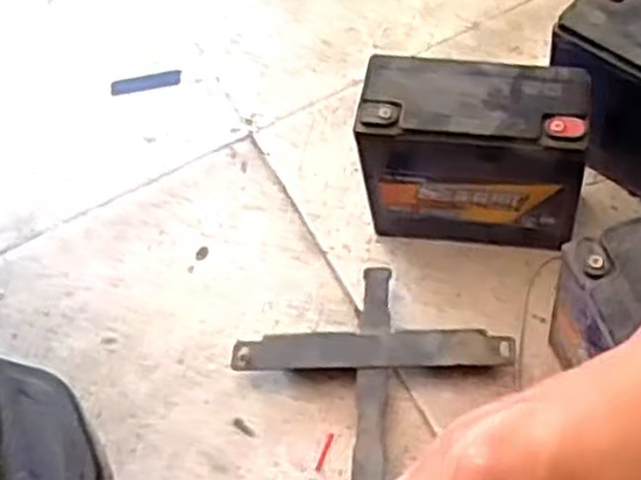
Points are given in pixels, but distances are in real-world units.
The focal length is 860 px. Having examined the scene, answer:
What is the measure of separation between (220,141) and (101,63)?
0.557 feet

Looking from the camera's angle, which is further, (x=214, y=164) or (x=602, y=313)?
(x=214, y=164)

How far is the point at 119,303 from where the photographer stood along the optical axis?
0.811 meters

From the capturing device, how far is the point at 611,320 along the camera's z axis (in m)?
0.550

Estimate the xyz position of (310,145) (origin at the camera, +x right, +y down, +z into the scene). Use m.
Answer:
(-0.009, -0.094, 0.866)

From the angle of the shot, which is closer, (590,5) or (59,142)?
(590,5)

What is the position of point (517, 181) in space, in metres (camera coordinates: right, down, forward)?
(0.157, -0.046, 0.677)

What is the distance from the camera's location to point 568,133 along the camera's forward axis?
2.043 feet

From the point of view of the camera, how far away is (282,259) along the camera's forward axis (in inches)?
31.70

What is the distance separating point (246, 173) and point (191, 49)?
17.9 centimetres

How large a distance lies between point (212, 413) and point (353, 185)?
23.8cm

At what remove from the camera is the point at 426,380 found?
713 mm

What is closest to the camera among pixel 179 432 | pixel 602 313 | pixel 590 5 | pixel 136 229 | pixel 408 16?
pixel 602 313

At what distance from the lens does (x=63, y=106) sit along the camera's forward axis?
932mm

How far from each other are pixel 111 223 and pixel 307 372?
251 millimetres

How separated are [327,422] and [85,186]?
0.339 meters

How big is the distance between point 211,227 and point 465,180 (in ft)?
0.856

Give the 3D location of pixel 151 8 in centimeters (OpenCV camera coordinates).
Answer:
(-18.4, -25.8, 98.4)

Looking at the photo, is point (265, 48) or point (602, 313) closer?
point (602, 313)

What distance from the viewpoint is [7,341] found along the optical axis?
31.86 inches

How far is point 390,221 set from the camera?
2.547ft

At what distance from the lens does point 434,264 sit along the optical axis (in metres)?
0.784

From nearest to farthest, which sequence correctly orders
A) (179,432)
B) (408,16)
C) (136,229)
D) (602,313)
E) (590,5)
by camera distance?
(602,313), (590,5), (179,432), (136,229), (408,16)
